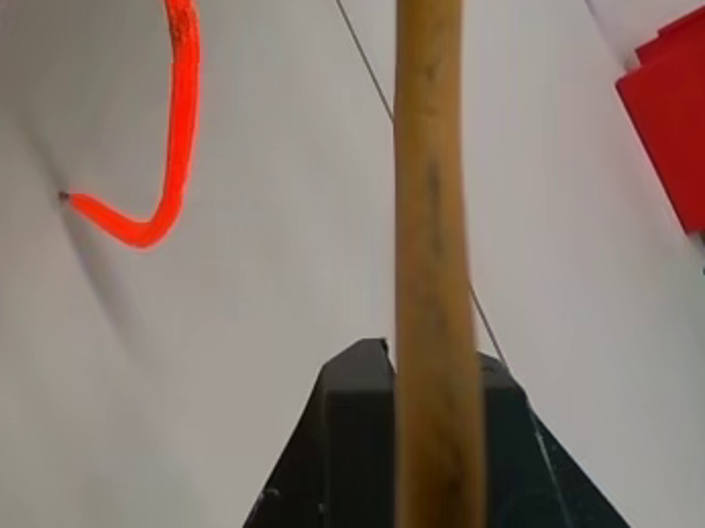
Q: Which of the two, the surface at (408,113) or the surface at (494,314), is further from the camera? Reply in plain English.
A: From the camera's viewpoint, the farther of the surface at (408,113) and the surface at (494,314) is the surface at (494,314).
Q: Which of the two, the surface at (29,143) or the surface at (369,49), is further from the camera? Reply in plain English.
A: From the camera's viewpoint, the farther of the surface at (29,143) and the surface at (369,49) is the surface at (369,49).
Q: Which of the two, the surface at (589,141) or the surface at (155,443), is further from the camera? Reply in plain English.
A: From the camera's viewpoint, the farther of the surface at (589,141) and the surface at (155,443) is the surface at (589,141).
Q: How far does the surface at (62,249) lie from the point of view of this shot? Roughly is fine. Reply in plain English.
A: The z-distance from the camera to the surface at (62,249) is 21 centimetres.
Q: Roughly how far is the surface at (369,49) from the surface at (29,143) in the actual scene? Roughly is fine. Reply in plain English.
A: Measured in 3D, the distance from the surface at (369,49) to the surface at (29,143) is 17 centimetres.
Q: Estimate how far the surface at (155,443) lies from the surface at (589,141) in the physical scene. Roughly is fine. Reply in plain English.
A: The surface at (589,141) and the surface at (155,443) are 34 centimetres apart.
